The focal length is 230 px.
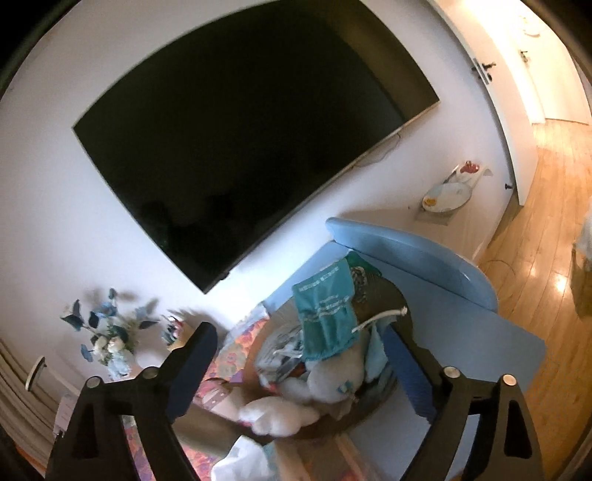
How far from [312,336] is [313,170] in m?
0.36

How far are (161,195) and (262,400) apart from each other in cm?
41.2

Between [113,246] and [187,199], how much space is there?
27.1 cm

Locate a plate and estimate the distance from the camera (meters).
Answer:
[448, 194], 0.692 meters

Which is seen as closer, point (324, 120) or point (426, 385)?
point (426, 385)

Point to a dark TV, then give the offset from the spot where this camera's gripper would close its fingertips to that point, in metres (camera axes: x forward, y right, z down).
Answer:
(241,129), offset (0.275, -0.120, -0.311)

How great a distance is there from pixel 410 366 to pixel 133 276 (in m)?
0.63

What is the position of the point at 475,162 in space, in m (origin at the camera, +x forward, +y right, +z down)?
(0.832, 0.918, -0.521)

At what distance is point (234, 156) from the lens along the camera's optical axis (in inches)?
16.40

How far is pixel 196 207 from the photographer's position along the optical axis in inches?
16.56

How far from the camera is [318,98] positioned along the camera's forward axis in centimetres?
43.3

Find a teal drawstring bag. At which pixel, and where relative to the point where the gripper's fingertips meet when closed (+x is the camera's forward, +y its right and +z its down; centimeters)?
[328, 318], offset (15.4, 3.6, 3.4)

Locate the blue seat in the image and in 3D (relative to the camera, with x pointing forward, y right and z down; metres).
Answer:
(407, 252), at (0.342, 0.176, -0.017)

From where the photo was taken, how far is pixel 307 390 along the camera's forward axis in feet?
0.81

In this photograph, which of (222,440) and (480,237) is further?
(480,237)

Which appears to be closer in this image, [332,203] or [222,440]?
[222,440]

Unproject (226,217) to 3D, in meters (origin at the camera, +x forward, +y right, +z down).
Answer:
(0.448, -0.148, -0.092)

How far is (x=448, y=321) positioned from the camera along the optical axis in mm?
270

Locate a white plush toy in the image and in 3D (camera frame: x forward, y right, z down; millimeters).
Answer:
(322, 385), at (232, 27, 139)

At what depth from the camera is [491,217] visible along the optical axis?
3.075ft

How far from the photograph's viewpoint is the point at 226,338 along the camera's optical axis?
0.60 meters

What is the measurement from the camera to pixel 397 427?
0.20m

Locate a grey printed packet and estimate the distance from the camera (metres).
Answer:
(281,351), 0.304 metres
